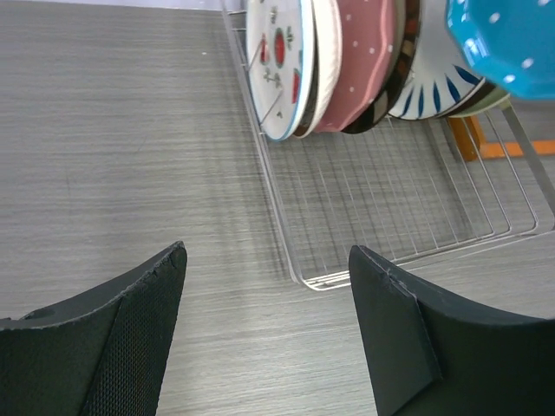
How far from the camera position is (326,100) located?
0.328 m

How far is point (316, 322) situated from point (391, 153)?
25.5 cm

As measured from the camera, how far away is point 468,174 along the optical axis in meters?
0.488

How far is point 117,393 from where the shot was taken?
0.083m

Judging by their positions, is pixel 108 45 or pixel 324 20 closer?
pixel 324 20

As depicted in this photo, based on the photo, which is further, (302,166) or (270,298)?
(302,166)

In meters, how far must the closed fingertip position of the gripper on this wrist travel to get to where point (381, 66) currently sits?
0.250

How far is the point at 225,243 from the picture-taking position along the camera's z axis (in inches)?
15.87

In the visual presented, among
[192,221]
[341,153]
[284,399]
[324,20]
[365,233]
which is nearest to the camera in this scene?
[324,20]

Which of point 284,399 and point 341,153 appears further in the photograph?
point 341,153

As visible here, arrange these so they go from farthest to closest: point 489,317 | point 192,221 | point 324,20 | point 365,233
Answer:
point 365,233 → point 192,221 → point 324,20 → point 489,317

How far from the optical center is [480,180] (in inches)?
19.24

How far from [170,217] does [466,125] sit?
422 millimetres

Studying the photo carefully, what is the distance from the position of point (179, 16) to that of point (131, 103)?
167mm

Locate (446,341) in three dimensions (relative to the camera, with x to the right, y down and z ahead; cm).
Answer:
(3.5, 2.7, 6.9)

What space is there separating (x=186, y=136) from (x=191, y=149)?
0.77 inches

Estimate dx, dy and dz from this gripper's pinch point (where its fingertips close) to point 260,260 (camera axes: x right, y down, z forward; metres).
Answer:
(-0.018, 0.042, 0.254)

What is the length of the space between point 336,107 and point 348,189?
11.5cm

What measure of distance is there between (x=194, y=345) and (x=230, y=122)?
0.280 meters

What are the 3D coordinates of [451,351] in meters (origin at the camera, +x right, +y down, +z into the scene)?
(0.035, 0.028, 0.067)

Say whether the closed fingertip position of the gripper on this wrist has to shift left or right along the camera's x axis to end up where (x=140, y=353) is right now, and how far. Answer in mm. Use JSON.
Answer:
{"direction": "left", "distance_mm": 36}

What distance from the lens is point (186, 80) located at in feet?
1.534

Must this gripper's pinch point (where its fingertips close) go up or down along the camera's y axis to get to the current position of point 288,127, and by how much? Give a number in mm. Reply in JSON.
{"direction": "up", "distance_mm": 102}

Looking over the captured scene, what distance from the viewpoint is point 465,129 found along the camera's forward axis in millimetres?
481

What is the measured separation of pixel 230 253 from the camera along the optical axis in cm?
40.0

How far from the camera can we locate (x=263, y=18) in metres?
0.404

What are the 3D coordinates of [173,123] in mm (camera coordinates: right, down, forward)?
(-136, -113, 444)
